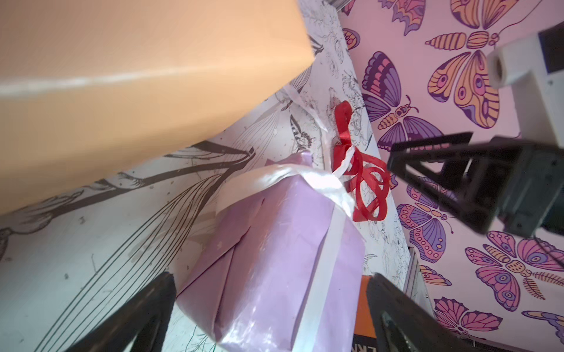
- Would `dist(the red ribbon at column 343, row 118) < dist(the pale ribbon at column 274, row 174)` evaluate to true, with dist measured from the camera?
= no
- To bring the red ribbon at column 343, row 118 within the gripper's grasp, should the gripper travel toward the camera image's left side?
= no
- From the camera's view, which side of the red ribbon at column 343, row 118, right or left, is nearer to the gripper?
= left
